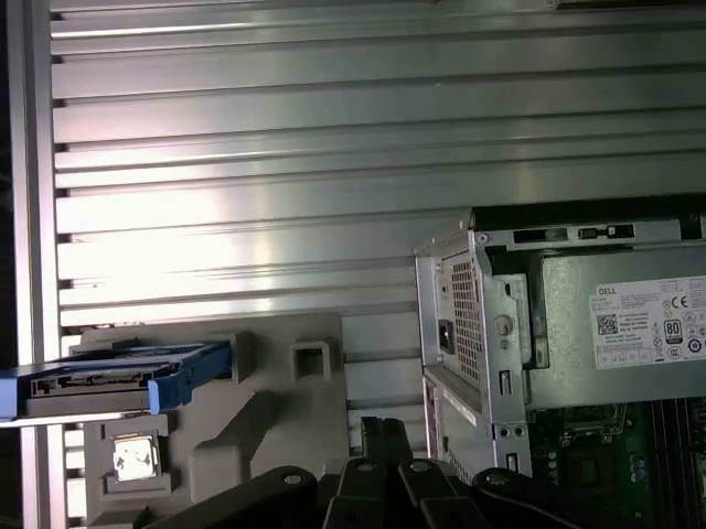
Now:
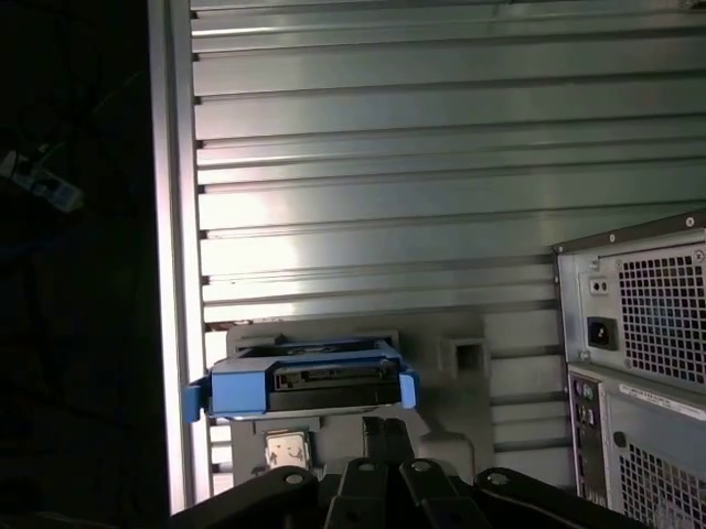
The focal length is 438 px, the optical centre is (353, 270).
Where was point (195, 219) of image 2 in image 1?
[53, 223]
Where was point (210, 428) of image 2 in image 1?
[65, 433]
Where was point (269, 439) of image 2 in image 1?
[117, 443]
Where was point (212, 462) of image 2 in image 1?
[67, 467]
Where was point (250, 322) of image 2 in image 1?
[111, 325]
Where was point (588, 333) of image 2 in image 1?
[439, 336]
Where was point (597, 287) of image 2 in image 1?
[444, 289]
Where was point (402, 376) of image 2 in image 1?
[150, 382]
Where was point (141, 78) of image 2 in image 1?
hidden
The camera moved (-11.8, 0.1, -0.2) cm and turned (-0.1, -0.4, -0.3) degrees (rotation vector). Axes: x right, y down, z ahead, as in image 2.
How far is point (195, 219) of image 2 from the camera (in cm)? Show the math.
In image 1: (53, 223)
Lens distortion: small
Without the rotation = (53, 223) rotated by (0.1, 0.4, 0.3) degrees = (58, 221)
Shift in x = 58 − 195 = -137 px
Pixels from centre = 58 − 353 = -295 px
Depth = (focal length × move right − pixels from centre × move ahead) / shift = (438 × (-11.8) − (-295) × (-0.2)) / (-137) = (-5168.4 − 59) / (-137) = -5227.4 / (-137) = 38.2 cm
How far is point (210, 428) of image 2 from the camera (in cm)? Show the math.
In image 1: (65, 433)
Lens distortion: small
Without the rotation = (65, 433) rotated by (0.1, 0.4, 0.3) degrees = (69, 430)
Shift in x = 69 − 210 = -141 px
Pixels from centre = 69 − 353 = -284 px
Depth = (focal length × move right − pixels from centre × move ahead) / shift = (438 × (-11.8) − (-284) × (-0.2)) / (-141) = (-5168.4 − 56.8) / (-141) = -5225.2 / (-141) = 37.1 cm
